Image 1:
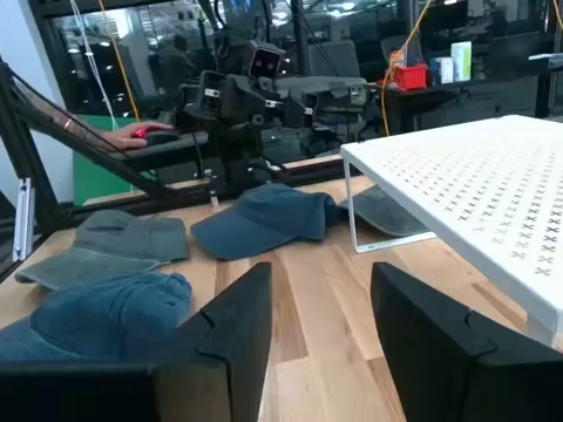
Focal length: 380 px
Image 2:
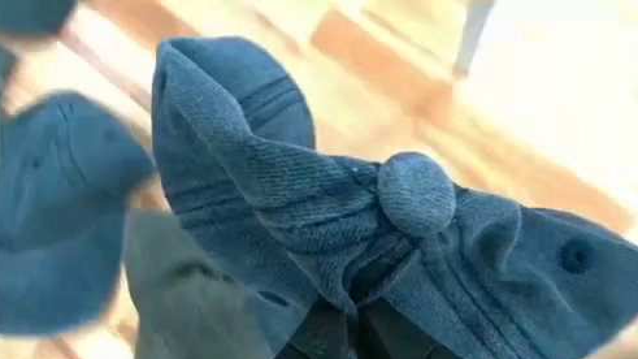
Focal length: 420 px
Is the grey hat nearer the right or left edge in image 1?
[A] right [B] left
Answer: A
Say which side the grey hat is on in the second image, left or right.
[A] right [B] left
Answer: B
